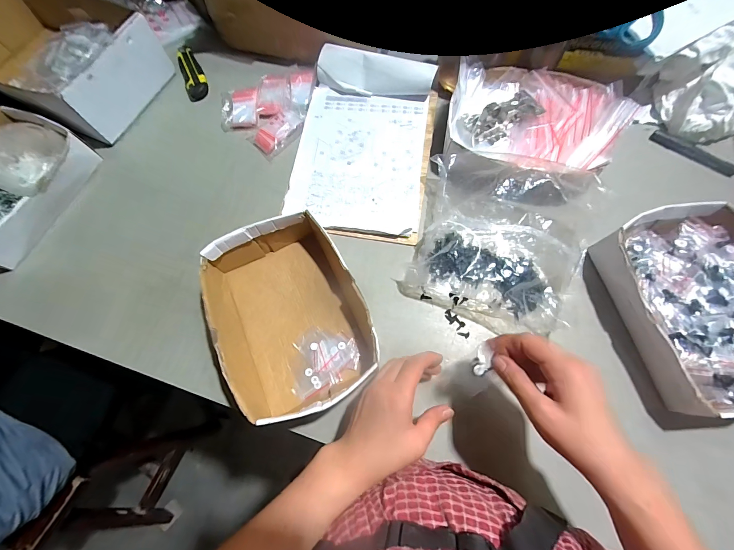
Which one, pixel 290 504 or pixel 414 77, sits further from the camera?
pixel 414 77

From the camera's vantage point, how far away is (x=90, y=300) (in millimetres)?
471

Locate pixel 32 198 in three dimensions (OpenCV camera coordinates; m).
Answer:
(-0.475, -0.109, 0.452)

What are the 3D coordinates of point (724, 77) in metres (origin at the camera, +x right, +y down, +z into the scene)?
(0.563, -0.311, 0.502)

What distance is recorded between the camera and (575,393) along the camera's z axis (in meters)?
0.261

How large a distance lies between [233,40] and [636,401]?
2.920ft

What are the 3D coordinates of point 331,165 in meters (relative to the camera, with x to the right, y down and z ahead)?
(-0.059, -0.184, 0.536)

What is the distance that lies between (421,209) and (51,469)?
79.3 cm

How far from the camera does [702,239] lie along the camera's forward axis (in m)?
0.438

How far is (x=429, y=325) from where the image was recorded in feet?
1.475

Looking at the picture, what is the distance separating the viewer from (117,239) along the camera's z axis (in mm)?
490

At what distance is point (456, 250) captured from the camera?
0.404 meters

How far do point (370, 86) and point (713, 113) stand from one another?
56.3 cm

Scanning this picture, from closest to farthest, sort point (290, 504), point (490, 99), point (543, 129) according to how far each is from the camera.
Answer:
point (290, 504), point (543, 129), point (490, 99)

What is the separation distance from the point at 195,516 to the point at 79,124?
3.890ft

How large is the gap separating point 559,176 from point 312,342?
15.56 inches

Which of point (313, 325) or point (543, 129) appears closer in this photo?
point (313, 325)

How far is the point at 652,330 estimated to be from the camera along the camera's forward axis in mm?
384

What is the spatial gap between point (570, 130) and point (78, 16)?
0.868 metres

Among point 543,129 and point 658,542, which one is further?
point 543,129

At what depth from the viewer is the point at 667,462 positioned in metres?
0.396

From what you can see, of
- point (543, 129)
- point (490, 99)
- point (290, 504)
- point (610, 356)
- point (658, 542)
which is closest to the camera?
point (658, 542)

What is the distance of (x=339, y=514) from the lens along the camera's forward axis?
0.299 metres
